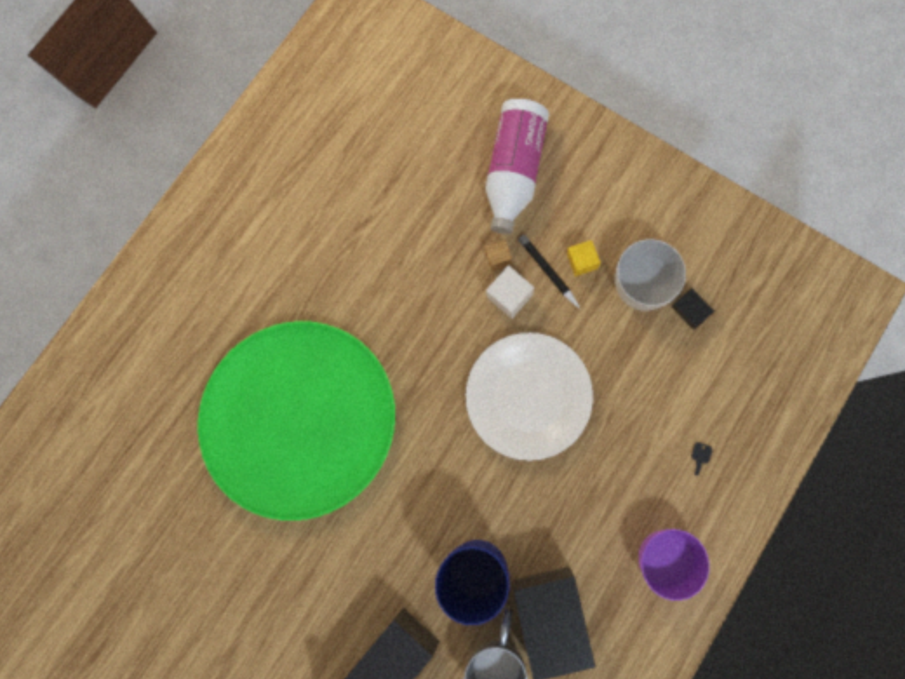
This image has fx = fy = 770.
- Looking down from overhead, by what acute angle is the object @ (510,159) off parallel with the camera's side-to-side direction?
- 78°
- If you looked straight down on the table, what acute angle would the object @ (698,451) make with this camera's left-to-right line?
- 70°
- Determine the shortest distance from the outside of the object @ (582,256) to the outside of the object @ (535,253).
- 17 millimeters
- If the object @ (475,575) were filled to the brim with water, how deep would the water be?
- 130 millimeters
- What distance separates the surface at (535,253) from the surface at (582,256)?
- 65 millimeters
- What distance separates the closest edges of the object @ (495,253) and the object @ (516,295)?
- 10 millimeters
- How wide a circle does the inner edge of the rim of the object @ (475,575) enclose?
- 76 millimeters
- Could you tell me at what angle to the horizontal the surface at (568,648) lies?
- 0°
